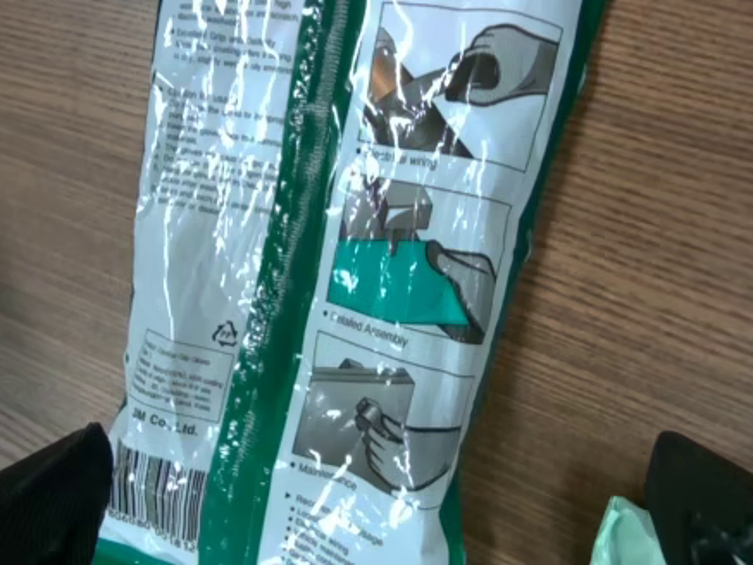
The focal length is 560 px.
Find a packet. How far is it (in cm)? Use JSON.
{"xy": [450, 28], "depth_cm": 15.0}
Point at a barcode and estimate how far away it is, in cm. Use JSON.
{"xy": [155, 486], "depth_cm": 18.4}
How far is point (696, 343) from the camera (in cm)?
15.2
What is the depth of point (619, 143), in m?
0.15
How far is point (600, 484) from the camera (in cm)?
16.3
